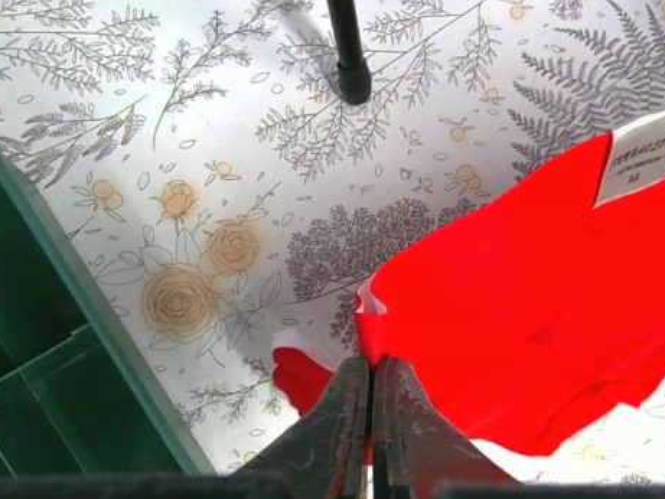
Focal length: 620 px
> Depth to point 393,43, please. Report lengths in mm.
373 mm
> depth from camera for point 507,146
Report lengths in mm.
372 mm
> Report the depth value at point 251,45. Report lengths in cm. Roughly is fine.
36 cm
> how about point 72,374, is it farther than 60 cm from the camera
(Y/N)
N
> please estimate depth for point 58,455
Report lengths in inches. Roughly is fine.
13 in
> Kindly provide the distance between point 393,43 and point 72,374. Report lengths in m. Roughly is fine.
0.26 m
